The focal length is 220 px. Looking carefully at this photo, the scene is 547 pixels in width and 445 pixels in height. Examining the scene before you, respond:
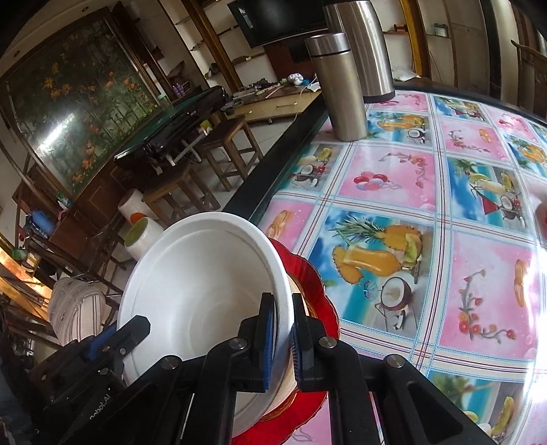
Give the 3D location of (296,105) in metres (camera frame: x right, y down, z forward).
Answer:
(0.231, -1.222, 2.090)

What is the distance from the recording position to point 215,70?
240.2cm

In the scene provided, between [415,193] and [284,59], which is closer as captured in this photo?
[415,193]

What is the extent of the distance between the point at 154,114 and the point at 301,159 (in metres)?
3.19

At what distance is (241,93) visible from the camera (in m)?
2.49

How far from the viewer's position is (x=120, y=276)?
1.60 meters

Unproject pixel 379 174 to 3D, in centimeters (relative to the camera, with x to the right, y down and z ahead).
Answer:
(14.3, -6.8, 27.5)

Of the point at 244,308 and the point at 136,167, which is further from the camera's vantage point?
the point at 136,167

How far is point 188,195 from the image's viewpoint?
1.32 m

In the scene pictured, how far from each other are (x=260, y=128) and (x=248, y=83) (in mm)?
802

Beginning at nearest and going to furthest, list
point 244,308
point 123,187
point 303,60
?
point 244,308 → point 303,60 → point 123,187

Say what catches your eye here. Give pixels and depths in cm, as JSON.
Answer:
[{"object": "red scalloped plate", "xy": [309, 282], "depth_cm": 16.8}, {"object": "white foam bowl", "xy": [200, 293], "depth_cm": 17.3}, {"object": "table", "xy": [454, 282], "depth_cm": 15.2}]

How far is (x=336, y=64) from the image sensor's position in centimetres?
25.5

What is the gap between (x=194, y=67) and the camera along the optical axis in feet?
8.15

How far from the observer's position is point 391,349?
0.14 metres

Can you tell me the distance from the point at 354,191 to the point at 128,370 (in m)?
0.30

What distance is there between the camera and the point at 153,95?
8.143ft

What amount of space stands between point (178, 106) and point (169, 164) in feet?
1.72
